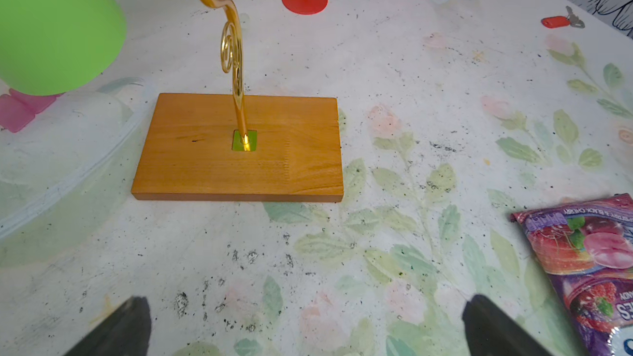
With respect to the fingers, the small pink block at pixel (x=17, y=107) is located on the left.
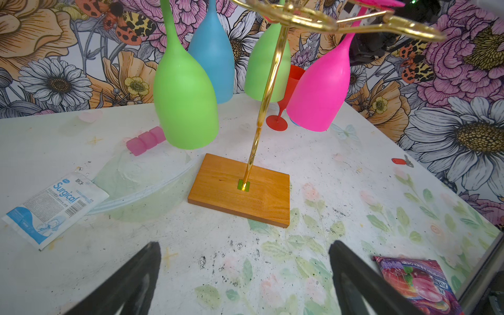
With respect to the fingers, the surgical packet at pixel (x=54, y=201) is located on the left.
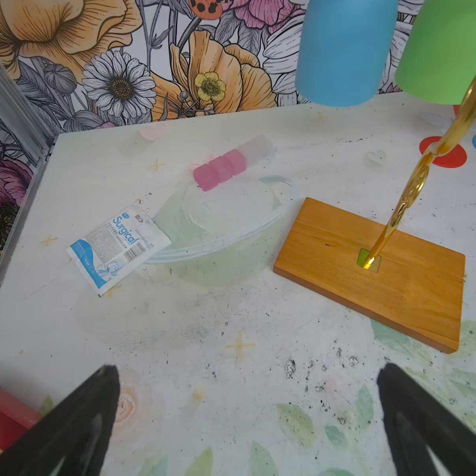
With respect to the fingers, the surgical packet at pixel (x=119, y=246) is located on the left.
